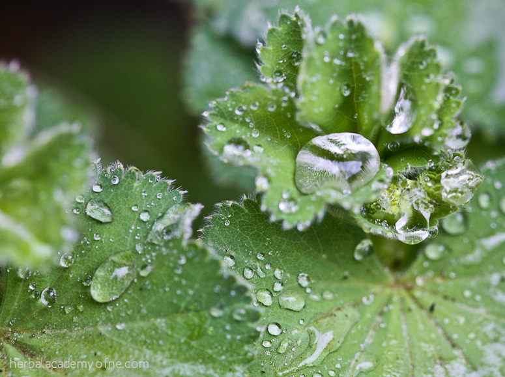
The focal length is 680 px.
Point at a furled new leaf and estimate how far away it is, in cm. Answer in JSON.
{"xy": [348, 129], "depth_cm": 5.9}
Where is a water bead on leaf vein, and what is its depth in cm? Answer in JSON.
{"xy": [336, 163], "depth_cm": 5.6}
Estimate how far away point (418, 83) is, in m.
0.06
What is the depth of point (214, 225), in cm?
5.9
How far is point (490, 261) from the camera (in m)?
0.07
